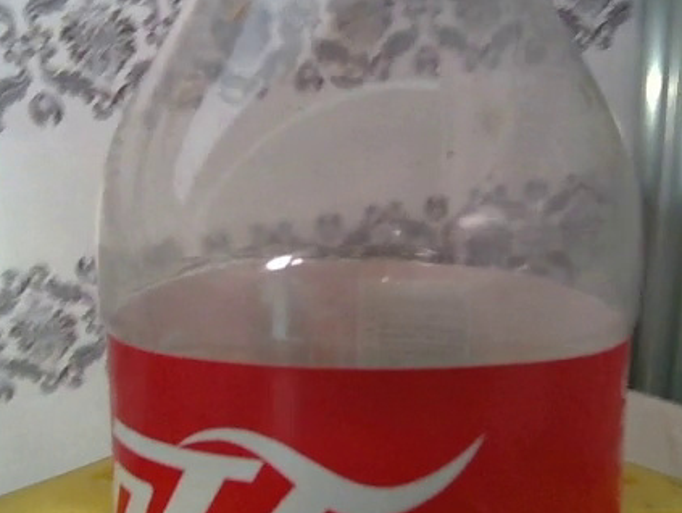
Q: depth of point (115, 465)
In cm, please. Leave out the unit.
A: 6.4
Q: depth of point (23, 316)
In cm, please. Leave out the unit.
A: 31.7
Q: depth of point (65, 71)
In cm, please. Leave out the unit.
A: 28.0
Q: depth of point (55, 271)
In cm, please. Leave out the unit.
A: 31.2
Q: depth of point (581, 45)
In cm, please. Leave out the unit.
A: 32.0
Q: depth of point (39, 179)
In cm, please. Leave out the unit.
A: 29.5
